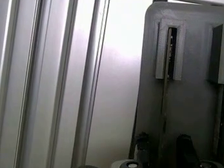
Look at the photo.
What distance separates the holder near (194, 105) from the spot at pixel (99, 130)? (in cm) About 6.8 centimetres apart.
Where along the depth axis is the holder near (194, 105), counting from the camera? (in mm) That's 166 millimetres.
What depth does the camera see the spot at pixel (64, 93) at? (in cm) 18.4 centimetres.
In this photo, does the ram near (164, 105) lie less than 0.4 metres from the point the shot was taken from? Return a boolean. True
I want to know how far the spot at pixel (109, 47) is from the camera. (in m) It's roughly 0.176 metres from the lens.
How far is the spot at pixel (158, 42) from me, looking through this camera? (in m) 0.149 metres.
